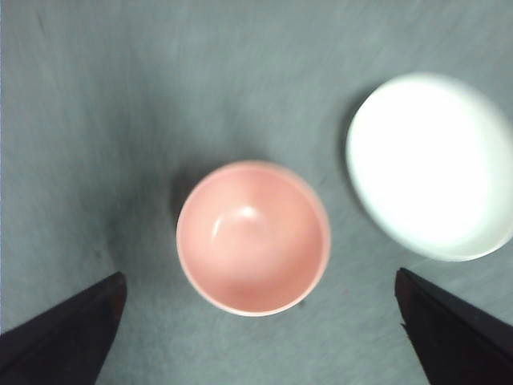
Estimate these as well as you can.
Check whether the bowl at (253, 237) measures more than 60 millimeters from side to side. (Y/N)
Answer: Y
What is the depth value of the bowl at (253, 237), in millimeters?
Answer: About 343 millimeters from the camera.
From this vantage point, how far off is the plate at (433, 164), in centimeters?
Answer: Approximately 40.1 centimeters.
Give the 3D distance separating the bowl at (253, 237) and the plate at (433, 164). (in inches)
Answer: My estimate is 8.5 inches.
